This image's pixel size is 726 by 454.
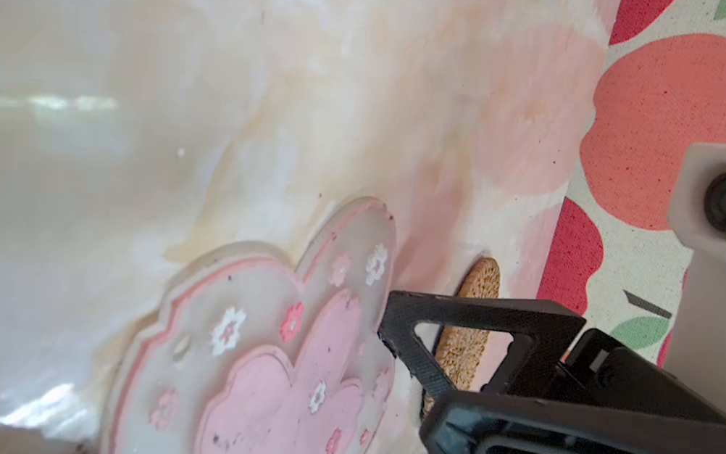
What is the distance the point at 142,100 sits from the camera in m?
0.076

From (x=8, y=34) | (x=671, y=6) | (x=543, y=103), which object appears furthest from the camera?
(x=671, y=6)

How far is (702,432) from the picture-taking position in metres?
0.144

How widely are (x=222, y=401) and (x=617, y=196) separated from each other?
1.912 ft

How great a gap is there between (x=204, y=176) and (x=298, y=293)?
54mm

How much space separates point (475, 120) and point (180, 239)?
6.82 inches

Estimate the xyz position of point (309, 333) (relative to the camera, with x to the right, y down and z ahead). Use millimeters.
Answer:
(-18, 30, 150)

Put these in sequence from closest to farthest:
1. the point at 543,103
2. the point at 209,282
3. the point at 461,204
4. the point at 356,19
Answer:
the point at 209,282 < the point at 356,19 < the point at 461,204 < the point at 543,103

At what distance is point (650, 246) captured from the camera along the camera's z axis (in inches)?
23.81

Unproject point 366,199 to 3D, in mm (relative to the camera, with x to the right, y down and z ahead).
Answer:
(0, -8, 160)

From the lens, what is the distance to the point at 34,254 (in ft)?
0.217

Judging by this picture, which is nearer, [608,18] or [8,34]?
[8,34]

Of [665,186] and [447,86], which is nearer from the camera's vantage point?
[447,86]

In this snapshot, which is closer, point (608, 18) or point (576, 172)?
point (608, 18)

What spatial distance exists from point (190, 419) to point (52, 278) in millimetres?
55

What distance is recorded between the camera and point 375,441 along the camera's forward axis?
23.9cm

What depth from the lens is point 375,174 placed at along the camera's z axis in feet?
0.525

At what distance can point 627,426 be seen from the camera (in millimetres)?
139

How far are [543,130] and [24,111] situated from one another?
35.7cm

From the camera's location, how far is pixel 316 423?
0.573 ft

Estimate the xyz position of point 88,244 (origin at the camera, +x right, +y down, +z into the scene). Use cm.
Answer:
(-4.6, 0.3, 7.4)

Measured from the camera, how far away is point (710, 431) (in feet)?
0.474

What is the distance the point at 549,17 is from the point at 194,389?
275mm
